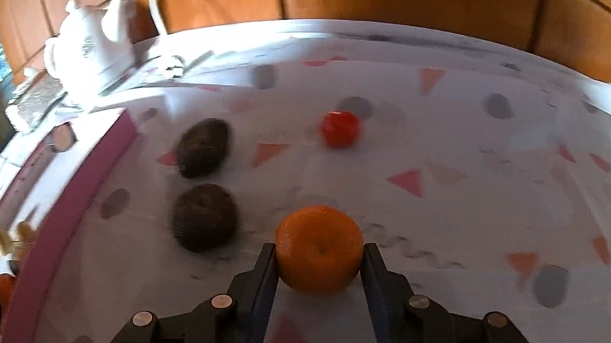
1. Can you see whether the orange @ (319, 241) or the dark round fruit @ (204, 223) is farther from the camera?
the dark round fruit
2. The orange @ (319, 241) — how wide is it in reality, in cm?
About 3.5 centimetres, judging by the image.
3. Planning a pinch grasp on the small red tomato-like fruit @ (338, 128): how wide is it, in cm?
Somewhere near 2.8 centimetres.
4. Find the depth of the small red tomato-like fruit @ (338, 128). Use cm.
The camera is 18.9 centimetres from the small red tomato-like fruit @ (338, 128).
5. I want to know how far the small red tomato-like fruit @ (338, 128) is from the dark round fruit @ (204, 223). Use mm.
Close to 110 millimetres.
